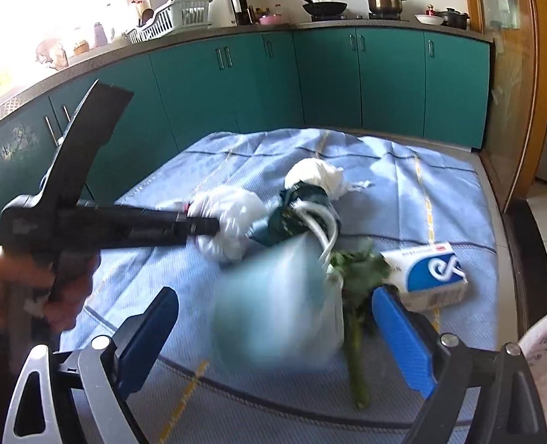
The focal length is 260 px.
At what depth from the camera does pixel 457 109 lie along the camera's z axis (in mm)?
1150

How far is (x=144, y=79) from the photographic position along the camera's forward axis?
26.29 inches

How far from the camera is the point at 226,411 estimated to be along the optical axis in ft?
0.433

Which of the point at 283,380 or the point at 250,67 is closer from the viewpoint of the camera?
the point at 283,380

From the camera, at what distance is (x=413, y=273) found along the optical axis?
0.166 m

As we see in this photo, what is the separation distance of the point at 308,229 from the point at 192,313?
120 mm

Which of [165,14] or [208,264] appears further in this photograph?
[165,14]

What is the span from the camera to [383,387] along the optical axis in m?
0.128

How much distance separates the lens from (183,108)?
2.787 feet

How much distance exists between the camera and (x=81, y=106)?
104 mm

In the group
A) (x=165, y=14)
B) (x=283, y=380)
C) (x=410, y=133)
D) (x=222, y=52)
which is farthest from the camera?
(x=410, y=133)

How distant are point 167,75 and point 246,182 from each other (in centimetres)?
69.9

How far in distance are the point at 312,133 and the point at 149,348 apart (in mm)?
401

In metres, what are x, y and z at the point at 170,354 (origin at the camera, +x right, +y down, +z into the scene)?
(-0.081, 0.104, 0.169)

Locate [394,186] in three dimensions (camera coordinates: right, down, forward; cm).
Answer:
(14.8, -4.3, 28.6)

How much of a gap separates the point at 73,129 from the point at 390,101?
167.0 centimetres

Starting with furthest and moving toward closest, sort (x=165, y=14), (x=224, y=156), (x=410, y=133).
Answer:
(x=410, y=133)
(x=165, y=14)
(x=224, y=156)

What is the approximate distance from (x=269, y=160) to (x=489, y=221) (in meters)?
0.315

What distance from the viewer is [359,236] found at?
236mm

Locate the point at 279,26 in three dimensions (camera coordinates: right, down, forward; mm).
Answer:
(34, -1188, 1223)

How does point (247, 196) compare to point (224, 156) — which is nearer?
point (247, 196)

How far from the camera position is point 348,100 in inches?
59.03

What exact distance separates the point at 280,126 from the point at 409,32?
1012 millimetres
